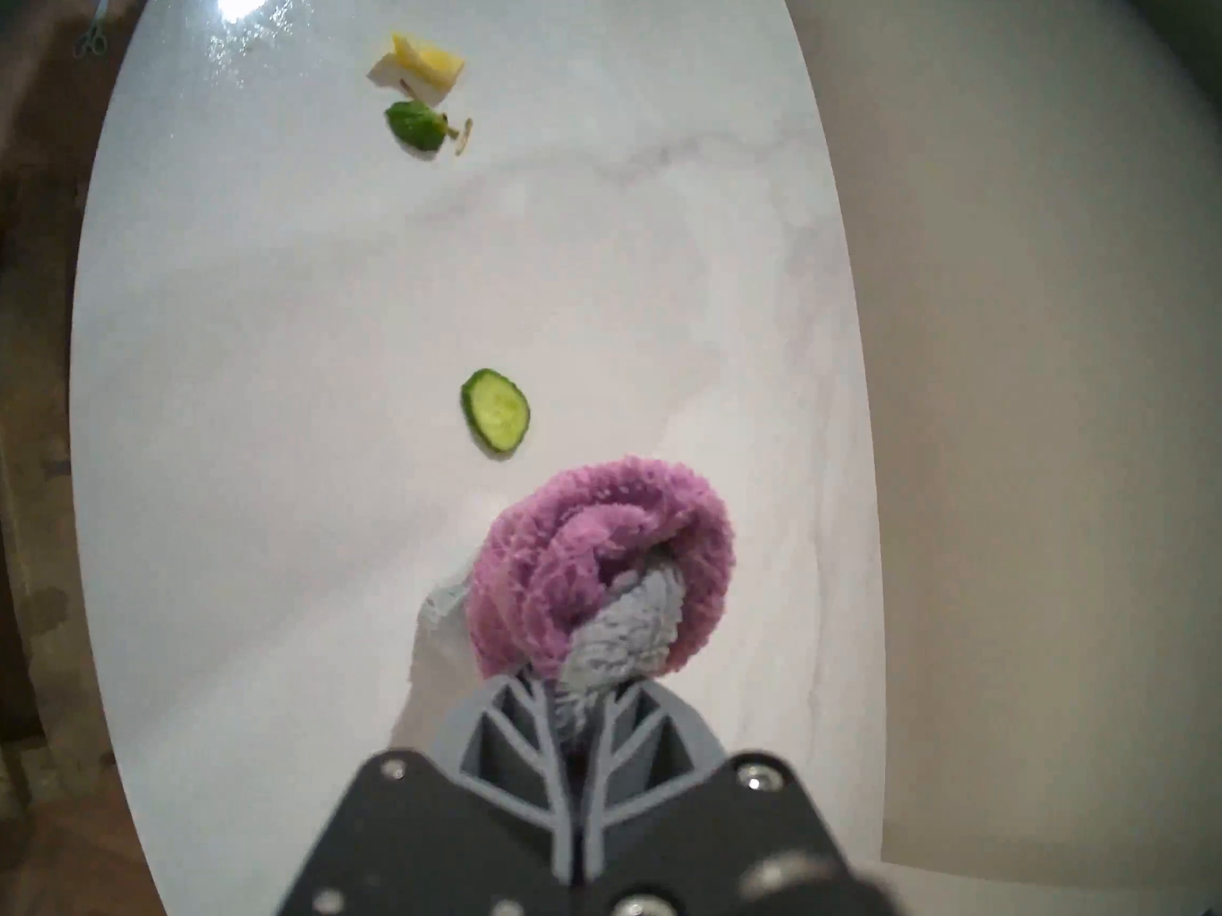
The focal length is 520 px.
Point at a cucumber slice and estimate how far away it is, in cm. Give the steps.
Position in the image: (496, 409)
Edge pixels: (464, 382), (522, 440)
Size in pixels = sqrt((522 - 464)^2 + (440 - 382)^2) = 82 px
True size ≈ 3.1 cm
Distance = focal length * true size / size in pixels = 520 * 3.1 / 82 = 19.7 cm
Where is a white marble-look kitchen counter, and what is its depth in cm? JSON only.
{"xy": [281, 368], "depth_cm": 13.5}
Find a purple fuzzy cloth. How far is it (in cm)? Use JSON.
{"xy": [598, 567], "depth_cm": 10.2}
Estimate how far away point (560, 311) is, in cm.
22.5
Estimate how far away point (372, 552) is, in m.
0.15
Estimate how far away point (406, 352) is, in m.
0.17
